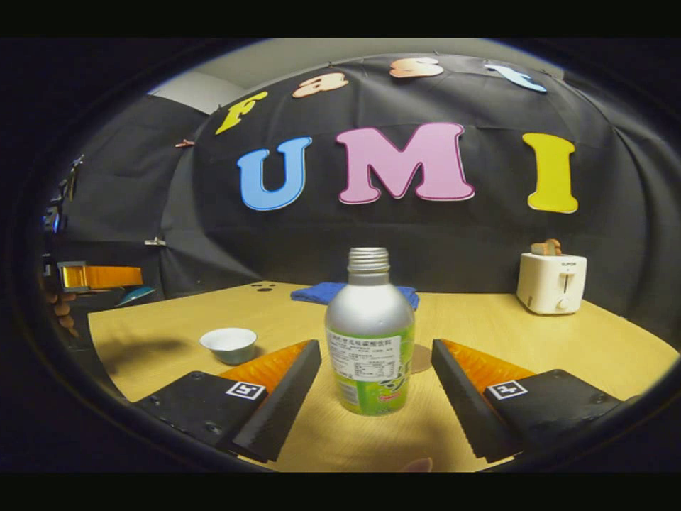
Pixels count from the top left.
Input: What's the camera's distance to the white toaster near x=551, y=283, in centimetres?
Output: 27 centimetres
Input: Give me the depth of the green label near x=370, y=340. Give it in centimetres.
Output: 13 centimetres
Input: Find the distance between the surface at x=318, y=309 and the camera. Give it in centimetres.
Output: 51 centimetres
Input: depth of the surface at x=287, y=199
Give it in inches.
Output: 25 inches
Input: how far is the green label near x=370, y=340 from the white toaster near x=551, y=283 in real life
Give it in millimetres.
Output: 440 millimetres
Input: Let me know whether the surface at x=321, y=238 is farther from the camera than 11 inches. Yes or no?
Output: Yes
